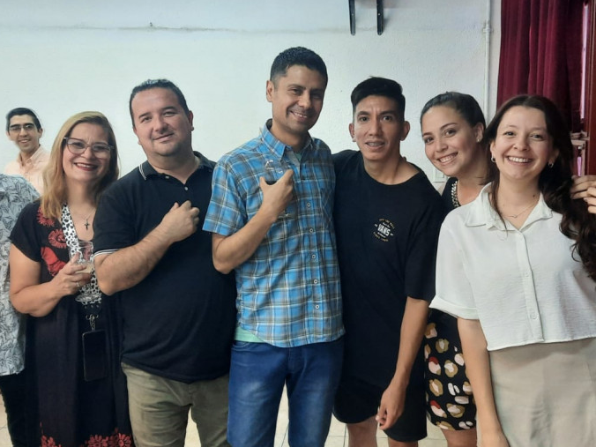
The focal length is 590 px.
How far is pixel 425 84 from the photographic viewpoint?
2.79 meters

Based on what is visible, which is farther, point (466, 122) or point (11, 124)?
point (11, 124)

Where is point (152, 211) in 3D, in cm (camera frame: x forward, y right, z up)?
(170, -42, 4)

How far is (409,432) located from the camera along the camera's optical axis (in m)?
1.81

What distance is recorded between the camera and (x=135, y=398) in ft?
5.70

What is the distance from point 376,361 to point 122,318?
78 cm

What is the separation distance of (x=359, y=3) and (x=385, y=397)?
1960 mm

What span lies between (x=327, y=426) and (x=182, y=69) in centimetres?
206

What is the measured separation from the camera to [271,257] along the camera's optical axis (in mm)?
1647

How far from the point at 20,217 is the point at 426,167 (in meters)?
1.78

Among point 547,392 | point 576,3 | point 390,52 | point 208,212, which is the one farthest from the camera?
point 390,52

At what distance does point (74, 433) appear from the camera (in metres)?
1.74

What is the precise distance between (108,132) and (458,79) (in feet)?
5.66

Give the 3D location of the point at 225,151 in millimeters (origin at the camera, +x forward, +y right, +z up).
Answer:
(3089, -383, 379)

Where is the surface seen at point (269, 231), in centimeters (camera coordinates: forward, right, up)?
(164, -8, -2)

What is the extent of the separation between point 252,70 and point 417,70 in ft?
2.72

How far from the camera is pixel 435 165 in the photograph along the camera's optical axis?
170 centimetres

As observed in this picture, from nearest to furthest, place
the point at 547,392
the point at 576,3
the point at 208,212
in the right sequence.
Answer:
the point at 547,392 → the point at 208,212 → the point at 576,3

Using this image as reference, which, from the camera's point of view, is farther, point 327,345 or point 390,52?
point 390,52

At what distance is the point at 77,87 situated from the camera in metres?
3.14

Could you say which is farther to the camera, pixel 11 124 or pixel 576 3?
pixel 11 124

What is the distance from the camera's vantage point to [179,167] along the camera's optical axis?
1.73 m

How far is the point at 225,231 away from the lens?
161cm
